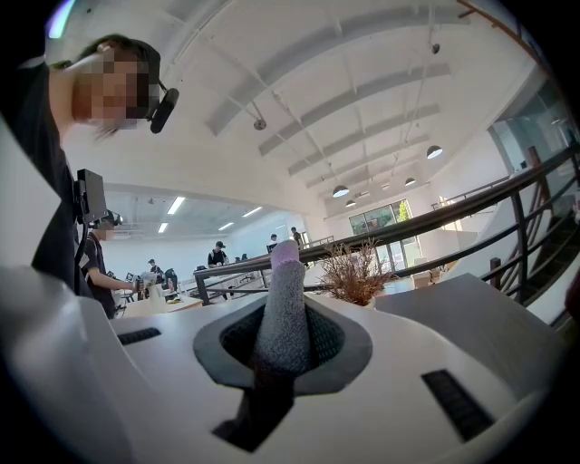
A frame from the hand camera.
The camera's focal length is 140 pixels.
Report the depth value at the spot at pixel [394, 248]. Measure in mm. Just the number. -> 6563
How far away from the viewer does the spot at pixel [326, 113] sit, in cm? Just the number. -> 259.9
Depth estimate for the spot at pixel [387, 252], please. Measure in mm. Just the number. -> 6745
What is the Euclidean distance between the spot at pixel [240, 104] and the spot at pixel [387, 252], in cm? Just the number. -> 888.6
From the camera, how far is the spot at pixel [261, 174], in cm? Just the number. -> 354.9
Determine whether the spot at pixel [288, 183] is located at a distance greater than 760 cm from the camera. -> no
